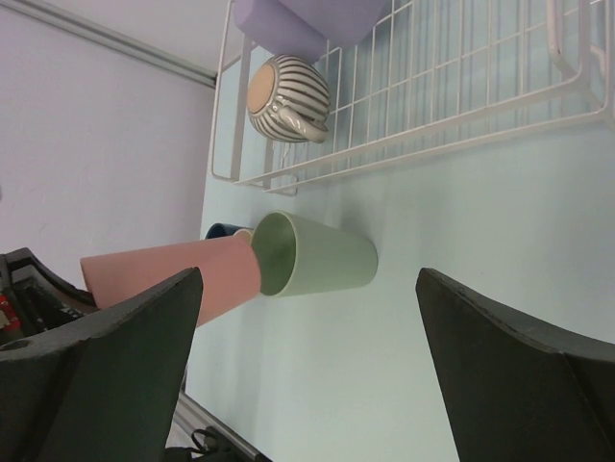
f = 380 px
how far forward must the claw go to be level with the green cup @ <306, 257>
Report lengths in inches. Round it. 5 inches
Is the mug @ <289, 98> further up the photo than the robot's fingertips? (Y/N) Y
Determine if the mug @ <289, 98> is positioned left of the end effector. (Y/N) Y
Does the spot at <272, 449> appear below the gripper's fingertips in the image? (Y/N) Y
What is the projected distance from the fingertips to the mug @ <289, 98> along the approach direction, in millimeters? 298 millimeters
